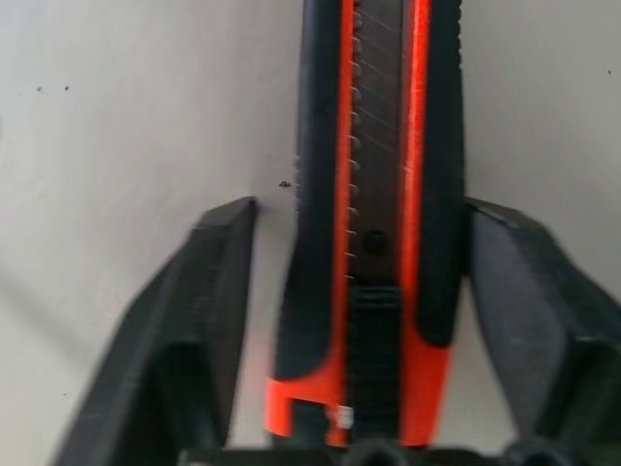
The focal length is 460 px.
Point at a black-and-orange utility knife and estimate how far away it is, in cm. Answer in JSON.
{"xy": [378, 254], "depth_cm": 9.0}
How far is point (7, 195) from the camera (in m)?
0.104
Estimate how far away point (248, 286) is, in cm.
9.5
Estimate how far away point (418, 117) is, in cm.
8.7
